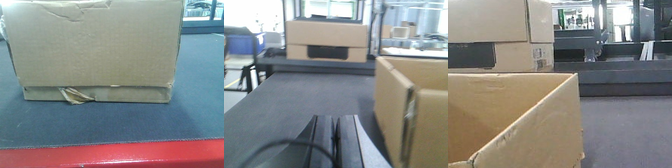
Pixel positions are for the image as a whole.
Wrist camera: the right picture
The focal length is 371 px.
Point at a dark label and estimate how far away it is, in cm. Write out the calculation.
Position in the image: (455, 56)
Opposite edges: (455, 42), (455, 68)
Size in the image = 68 - 42 = 26 px
True size ~ 7.9 cm
Depth = focal length * true size / size in the image = 371 * 7.9 / 26 = 112.7 cm
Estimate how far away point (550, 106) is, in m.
0.467
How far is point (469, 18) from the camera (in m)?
1.053
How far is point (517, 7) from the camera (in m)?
1.033
